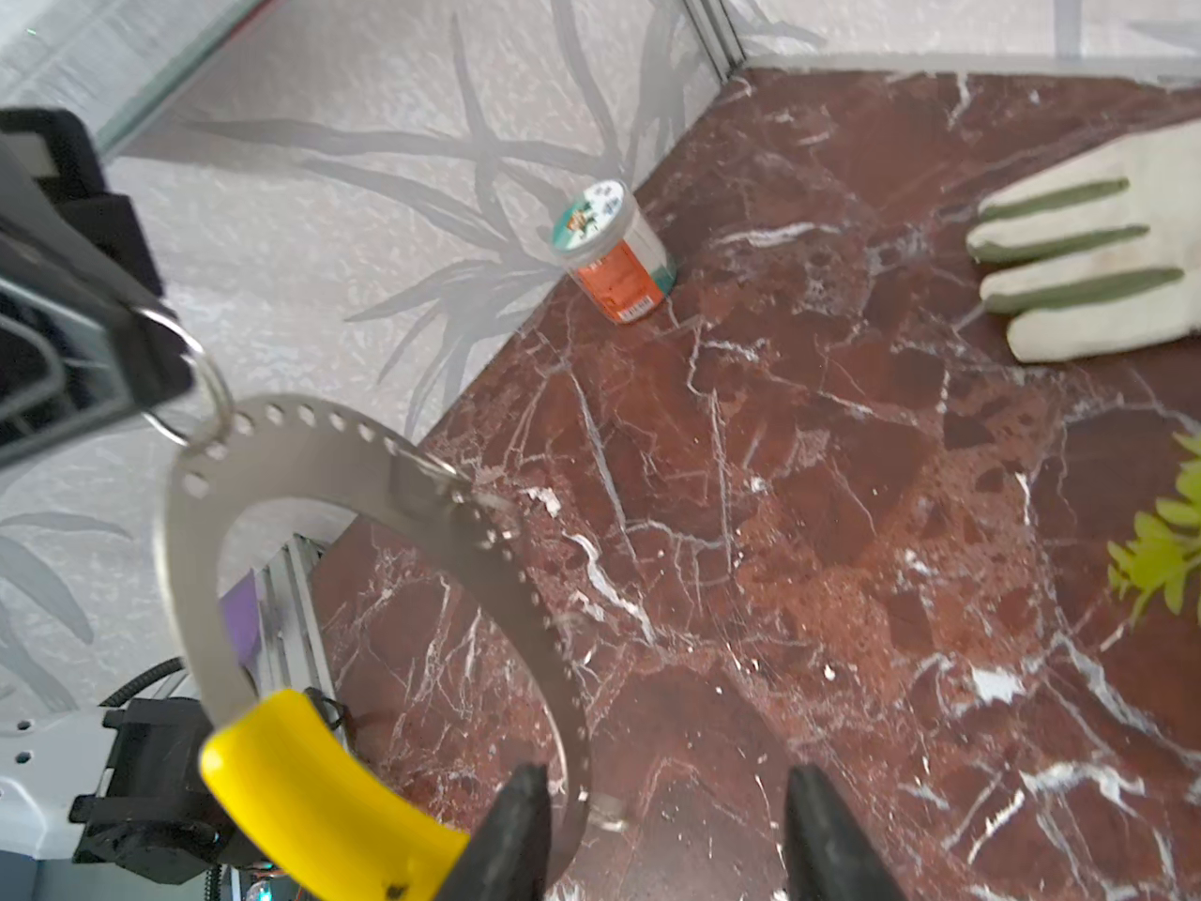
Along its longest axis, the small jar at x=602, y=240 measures 4.3 in.
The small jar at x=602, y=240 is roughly 3.0 in across.
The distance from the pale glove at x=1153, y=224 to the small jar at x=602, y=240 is 14.5 in.
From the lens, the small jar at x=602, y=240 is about 20.7 in away.
